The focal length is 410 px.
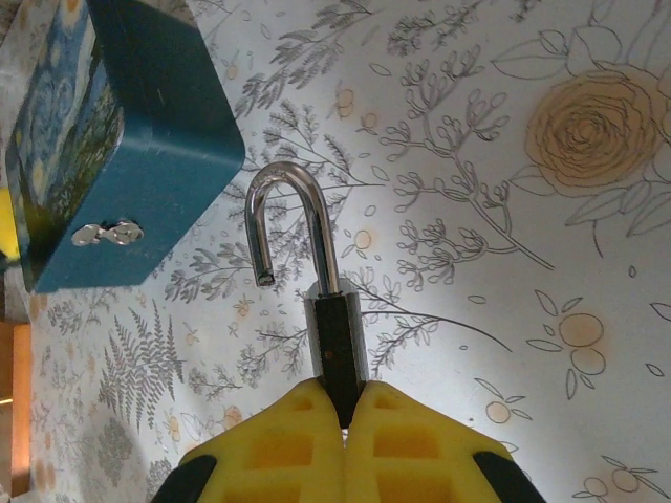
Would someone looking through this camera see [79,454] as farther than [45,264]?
Yes

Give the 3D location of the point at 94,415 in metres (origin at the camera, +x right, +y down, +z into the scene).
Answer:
(-0.232, 0.156, 0.385)

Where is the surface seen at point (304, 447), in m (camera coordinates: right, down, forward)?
(-0.006, 0.034, 0.071)

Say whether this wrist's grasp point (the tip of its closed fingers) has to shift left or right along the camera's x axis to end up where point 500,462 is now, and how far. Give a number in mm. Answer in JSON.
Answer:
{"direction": "right", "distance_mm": 23}

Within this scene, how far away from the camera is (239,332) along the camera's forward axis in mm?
247

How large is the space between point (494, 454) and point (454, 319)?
10.1 cm

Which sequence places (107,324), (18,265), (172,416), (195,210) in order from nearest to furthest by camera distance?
(195,210)
(172,416)
(18,265)
(107,324)

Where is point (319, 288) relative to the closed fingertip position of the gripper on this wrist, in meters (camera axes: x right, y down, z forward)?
(-0.006, -0.027, 0.003)

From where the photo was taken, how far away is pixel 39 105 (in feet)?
0.85

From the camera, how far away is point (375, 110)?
0.612 ft

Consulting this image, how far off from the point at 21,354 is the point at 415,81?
586 mm

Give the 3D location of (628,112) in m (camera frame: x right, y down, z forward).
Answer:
(0.090, -0.043, 0.126)

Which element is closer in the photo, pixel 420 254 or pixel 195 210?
pixel 420 254

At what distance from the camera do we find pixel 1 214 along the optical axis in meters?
0.30

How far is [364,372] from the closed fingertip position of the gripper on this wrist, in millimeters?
9

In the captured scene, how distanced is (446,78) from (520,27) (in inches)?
1.21

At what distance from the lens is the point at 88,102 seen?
20.5 cm

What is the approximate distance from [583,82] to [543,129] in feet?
0.06

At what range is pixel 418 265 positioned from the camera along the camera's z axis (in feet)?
0.56

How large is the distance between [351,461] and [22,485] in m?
0.65

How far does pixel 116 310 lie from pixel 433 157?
0.31 metres

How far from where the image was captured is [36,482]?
0.49 meters

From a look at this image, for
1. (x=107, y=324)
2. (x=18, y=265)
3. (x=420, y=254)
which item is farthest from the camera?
(x=107, y=324)

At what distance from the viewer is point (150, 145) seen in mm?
193

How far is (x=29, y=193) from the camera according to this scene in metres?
0.27

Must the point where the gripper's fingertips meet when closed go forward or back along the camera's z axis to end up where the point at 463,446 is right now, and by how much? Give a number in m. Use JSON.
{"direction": "back", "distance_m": 0.029}

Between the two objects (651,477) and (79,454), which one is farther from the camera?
(79,454)
